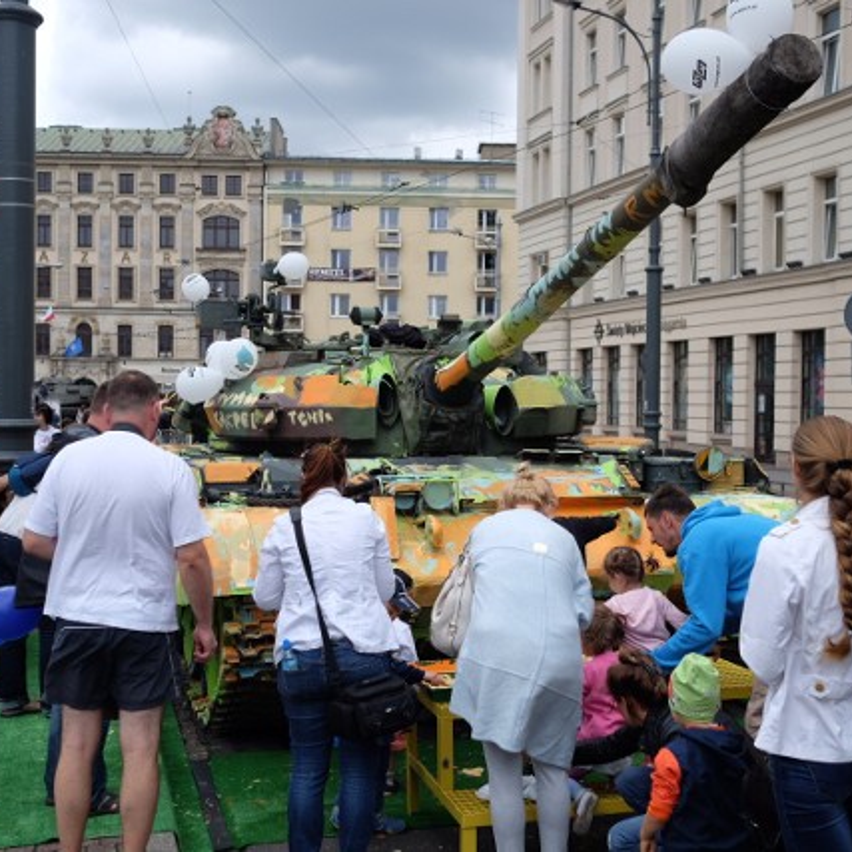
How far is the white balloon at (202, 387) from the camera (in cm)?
943.0
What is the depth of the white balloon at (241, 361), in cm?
935.9
